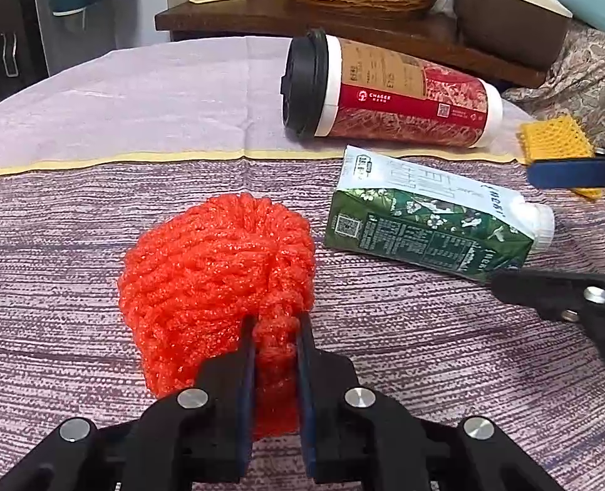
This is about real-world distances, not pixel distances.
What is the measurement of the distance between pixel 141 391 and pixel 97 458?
101 mm

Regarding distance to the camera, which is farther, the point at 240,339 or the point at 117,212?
the point at 117,212

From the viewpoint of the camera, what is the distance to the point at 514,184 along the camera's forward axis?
295 millimetres

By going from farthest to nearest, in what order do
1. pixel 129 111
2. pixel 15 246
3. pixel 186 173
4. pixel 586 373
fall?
pixel 129 111 > pixel 186 173 > pixel 15 246 > pixel 586 373

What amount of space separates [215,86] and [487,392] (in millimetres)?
357

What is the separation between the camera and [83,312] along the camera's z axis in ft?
0.584

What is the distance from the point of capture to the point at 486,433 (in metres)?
0.067

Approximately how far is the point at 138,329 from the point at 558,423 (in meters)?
0.205

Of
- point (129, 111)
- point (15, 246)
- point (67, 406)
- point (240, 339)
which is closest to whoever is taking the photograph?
point (240, 339)

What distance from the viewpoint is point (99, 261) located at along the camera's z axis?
0.664 ft

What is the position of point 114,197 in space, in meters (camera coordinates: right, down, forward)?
(-0.129, -0.032, 0.242)

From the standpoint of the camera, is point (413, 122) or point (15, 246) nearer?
point (15, 246)

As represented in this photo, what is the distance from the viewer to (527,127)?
334mm

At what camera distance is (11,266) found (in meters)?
0.189

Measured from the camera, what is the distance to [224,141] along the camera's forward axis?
29.3 cm

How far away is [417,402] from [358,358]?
0.036m

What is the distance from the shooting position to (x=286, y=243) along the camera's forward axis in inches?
5.12

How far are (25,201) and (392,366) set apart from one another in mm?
269

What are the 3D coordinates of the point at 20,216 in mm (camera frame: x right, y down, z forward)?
(-199, -18, 219)

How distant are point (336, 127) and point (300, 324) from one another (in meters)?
0.198

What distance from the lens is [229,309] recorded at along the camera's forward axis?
11.3cm

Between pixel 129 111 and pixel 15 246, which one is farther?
pixel 129 111

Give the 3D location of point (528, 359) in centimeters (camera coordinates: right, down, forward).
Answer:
(12.7, 6.4, 18.1)
